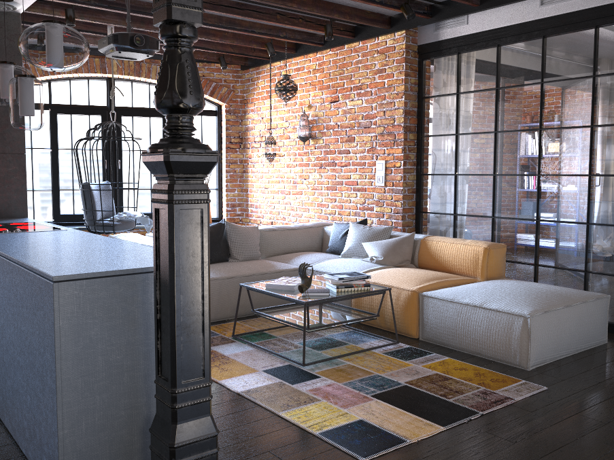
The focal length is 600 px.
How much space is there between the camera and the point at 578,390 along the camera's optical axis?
336 cm

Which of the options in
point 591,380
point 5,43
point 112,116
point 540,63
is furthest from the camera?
point 112,116

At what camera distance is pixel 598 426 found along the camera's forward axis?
2.88m

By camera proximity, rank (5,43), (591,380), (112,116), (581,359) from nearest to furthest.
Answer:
(591,380) < (581,359) < (5,43) < (112,116)

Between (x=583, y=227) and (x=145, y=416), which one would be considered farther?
(x=583, y=227)

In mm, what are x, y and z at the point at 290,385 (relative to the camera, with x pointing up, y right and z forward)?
(-872, -91, 3384)

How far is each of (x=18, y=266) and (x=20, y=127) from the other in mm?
1574

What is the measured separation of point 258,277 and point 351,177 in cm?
193

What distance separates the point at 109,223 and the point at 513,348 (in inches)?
163

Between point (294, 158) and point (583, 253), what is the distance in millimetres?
3604

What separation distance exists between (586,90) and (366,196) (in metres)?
2.40

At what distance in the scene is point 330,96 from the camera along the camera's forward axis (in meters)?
6.70

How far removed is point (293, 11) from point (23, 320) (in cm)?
413

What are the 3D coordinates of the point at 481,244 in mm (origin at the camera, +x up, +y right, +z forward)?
(-120, 1409, 4865)

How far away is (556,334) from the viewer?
382cm

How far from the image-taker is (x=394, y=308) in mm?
4467

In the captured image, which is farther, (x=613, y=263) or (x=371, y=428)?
(x=613, y=263)

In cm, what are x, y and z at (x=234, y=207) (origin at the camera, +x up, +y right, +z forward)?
(31, -98, 822)

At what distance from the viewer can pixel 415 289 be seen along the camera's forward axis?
14.3ft

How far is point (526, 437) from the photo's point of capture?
2759 millimetres

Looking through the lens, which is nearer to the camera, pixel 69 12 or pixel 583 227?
pixel 583 227

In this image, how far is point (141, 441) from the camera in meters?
2.31

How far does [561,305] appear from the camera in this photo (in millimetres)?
3911
